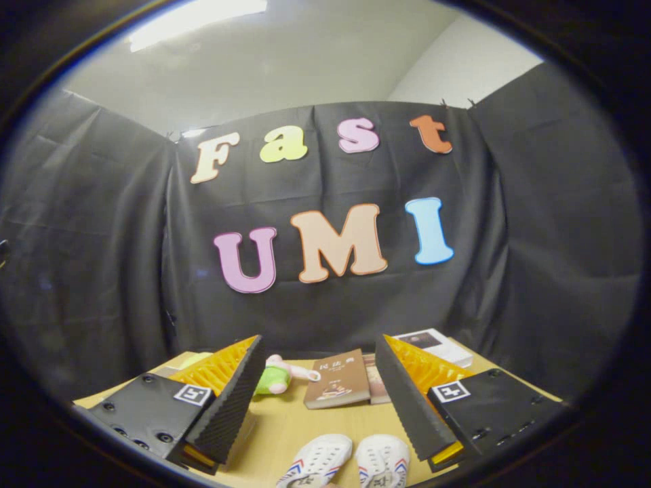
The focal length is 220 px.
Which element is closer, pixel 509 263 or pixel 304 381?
pixel 304 381

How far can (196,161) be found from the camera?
1.075 metres

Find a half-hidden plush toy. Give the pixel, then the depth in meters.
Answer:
[279,376], 0.482 meters

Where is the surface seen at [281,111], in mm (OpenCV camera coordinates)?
(-258, -896, 1069)

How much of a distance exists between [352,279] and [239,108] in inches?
66.42

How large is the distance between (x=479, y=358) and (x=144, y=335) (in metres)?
1.410

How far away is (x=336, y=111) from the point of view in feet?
3.349

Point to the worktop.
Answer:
(292, 427)

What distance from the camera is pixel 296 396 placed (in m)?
0.476

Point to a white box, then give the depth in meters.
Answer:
(436, 346), 0.513 meters

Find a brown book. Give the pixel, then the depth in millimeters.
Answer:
(338, 388), 448 millimeters

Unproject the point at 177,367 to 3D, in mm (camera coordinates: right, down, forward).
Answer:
(-579, 543, 586)

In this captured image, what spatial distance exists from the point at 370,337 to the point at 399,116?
127.0 cm

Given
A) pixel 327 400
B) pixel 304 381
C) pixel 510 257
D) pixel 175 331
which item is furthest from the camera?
pixel 175 331

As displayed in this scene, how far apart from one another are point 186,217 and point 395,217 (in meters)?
1.038

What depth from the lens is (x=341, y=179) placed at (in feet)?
3.146

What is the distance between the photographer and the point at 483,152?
0.838 metres

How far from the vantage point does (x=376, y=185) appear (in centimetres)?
93.2

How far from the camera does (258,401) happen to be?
0.444 metres

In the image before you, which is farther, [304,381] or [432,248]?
[432,248]

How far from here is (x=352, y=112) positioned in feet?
3.311
